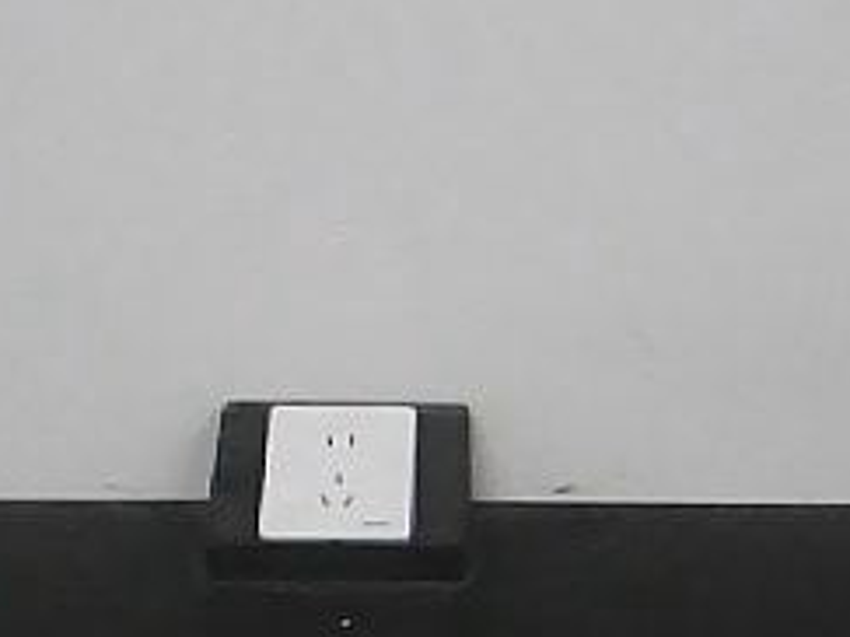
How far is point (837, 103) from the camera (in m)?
0.944
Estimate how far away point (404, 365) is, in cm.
101.8
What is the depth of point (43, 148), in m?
0.957
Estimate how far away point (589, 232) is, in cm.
98.1
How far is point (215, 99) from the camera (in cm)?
94.6
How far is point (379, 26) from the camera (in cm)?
93.4
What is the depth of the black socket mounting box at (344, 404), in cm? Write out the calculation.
True span ≈ 14.5 cm
Opposite edges: (222, 404), (466, 404)
Apparent span = 466 − 222 = 244 px
Focal length ≈ 1720 px
Depth = focal length × true span ÷ apparent span = 1720 × 14.5 ÷ 244 = 102.2 cm
